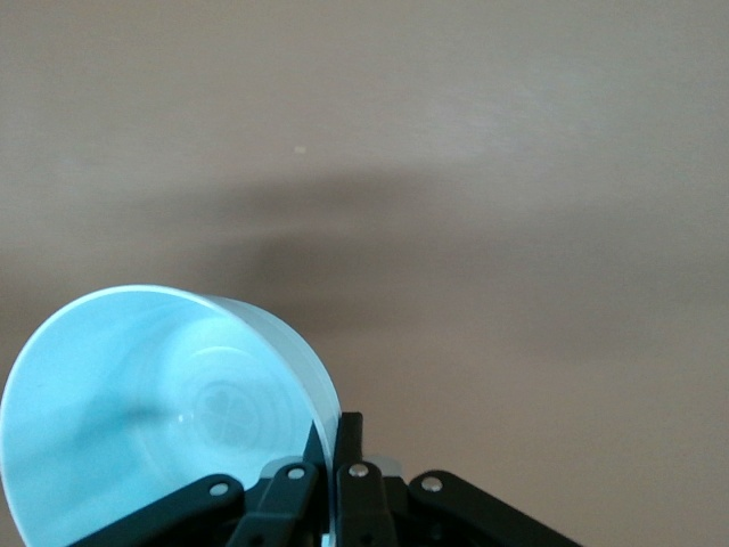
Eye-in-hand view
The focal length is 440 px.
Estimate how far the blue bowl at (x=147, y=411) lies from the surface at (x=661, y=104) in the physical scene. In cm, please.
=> 36.6 cm
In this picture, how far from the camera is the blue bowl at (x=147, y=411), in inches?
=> 7.0 in
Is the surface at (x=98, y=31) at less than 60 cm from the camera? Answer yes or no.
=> yes
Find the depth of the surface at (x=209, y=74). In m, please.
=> 0.336 m
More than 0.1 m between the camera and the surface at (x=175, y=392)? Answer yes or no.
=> yes
